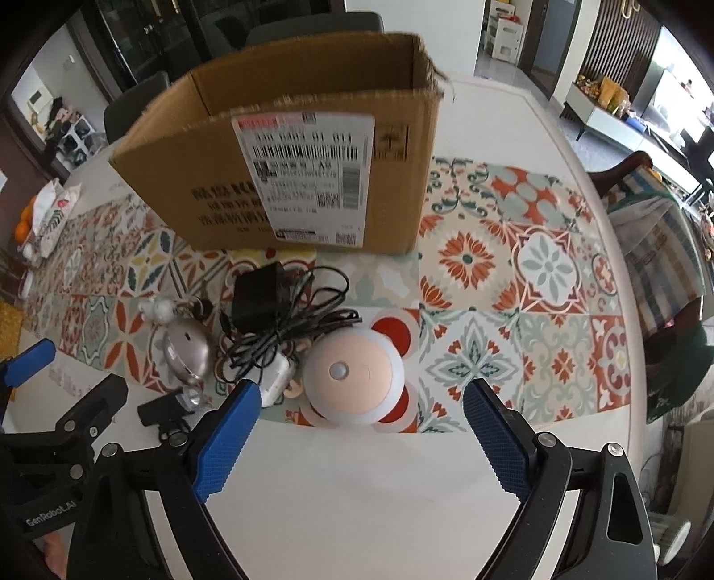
If you ran np.flipud on the photo, which side would the black clip light appear on, left or right?
left

After mirroring the image left-to-right, would the round pink-and-white dome gadget sit to the right or left of the black clip light?
left

